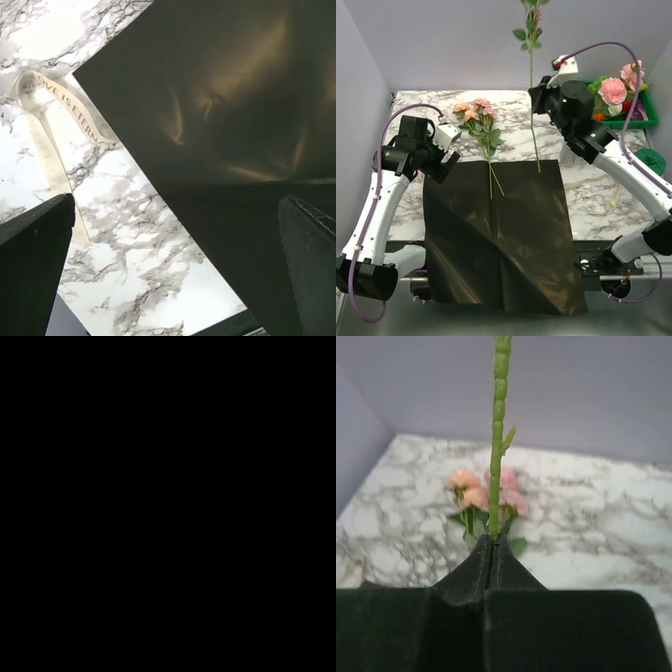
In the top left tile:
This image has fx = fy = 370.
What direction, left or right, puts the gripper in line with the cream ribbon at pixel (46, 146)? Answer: left
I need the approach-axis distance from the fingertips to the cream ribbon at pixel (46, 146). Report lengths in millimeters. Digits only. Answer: 179
